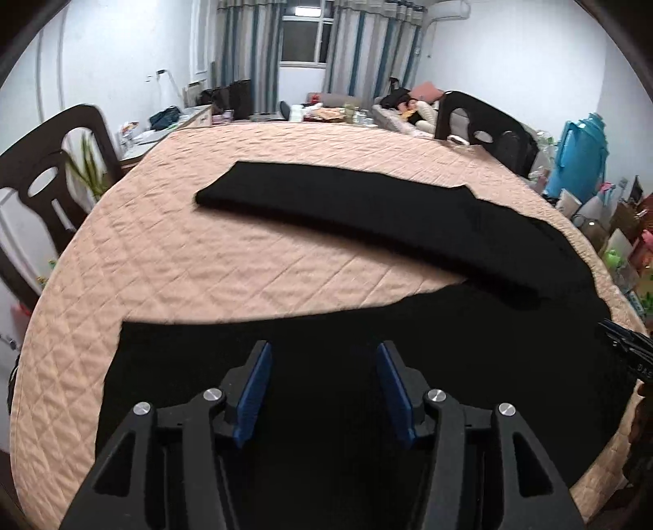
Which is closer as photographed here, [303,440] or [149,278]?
[303,440]

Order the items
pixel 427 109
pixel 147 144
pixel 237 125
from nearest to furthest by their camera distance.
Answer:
pixel 237 125
pixel 147 144
pixel 427 109

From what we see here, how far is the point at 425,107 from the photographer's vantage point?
197.2 cm

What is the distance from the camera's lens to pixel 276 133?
0.429 metres

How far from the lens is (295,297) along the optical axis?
0.592 ft

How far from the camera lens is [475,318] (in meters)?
0.173

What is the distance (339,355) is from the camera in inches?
5.91

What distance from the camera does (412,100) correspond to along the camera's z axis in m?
2.387

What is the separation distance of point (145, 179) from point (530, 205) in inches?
28.48

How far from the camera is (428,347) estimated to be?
0.156m

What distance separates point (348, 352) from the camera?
15.1 cm

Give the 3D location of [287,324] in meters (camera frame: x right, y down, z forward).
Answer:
(-0.023, 0.028, 0.162)

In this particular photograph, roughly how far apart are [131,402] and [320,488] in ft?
0.404

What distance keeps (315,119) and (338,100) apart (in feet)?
7.414

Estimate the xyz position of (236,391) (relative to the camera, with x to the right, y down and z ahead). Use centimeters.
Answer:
(-3.0, 3.9, 7.8)

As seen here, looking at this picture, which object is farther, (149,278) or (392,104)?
(392,104)

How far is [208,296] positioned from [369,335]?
0.119m
